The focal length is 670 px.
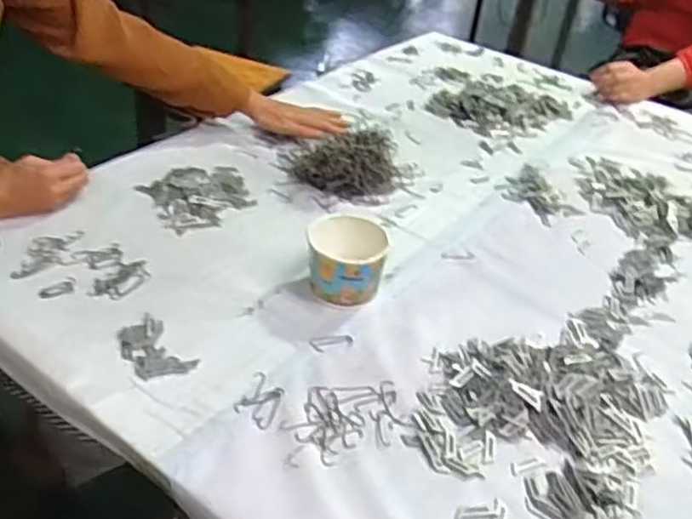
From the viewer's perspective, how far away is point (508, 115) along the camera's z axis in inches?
46.64

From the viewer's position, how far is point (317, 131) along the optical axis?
1.062 m

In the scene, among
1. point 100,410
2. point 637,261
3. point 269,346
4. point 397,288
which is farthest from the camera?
point 637,261

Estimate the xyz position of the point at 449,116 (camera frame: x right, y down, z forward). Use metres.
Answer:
(0.183, -0.251, 1.180)

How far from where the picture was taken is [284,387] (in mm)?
655

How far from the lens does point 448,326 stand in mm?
758

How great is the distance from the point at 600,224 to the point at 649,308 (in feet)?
0.618

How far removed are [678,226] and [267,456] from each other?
0.686 meters

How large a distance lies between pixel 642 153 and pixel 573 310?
0.490 metres

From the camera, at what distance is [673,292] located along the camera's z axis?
837 millimetres

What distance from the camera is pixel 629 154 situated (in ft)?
3.737

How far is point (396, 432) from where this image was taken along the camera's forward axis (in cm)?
62.8

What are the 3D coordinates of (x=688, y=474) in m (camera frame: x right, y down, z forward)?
(0.316, 0.199, 0.618)

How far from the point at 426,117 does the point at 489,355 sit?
58.8 cm

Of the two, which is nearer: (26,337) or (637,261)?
(26,337)

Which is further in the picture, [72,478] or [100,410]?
[72,478]

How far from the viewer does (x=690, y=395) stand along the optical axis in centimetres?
70.0

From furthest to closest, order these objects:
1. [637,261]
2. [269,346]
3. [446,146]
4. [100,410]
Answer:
[446,146] → [637,261] → [269,346] → [100,410]

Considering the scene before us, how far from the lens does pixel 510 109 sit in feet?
3.912

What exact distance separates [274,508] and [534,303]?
413 mm

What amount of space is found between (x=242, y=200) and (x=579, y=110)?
722mm

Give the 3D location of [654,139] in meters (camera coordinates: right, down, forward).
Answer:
(0.555, -0.217, 1.204)

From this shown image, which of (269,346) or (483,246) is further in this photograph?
(483,246)
